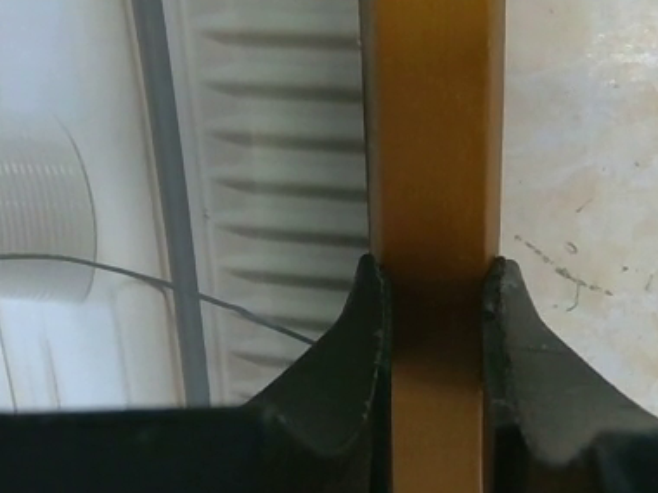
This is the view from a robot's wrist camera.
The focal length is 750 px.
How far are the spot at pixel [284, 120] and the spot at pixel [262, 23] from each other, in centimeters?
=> Approximately 2.6cm
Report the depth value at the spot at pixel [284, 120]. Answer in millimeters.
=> Approximately 202mm
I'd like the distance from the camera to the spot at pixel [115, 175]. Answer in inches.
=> Approximately 8.7in
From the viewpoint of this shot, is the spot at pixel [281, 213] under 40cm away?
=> Yes
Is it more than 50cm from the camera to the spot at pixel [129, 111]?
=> No
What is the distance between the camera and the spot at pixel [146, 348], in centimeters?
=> Approximately 24.1cm
